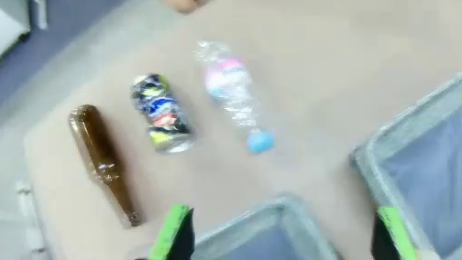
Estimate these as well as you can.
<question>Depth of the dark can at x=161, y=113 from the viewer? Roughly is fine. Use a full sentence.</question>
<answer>From the viewpoint of this photo, the dark can at x=161, y=113 is 432mm away.</answer>
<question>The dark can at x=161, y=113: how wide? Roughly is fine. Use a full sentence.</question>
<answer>The real width of the dark can at x=161, y=113 is roughly 52mm.</answer>
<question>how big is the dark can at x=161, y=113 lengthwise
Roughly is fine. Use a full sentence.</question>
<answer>The maximum extent of the dark can at x=161, y=113 is roughly 120mm.</answer>
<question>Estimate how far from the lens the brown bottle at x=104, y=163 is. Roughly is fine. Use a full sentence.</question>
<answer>The brown bottle at x=104, y=163 sits 435mm from the camera.</answer>
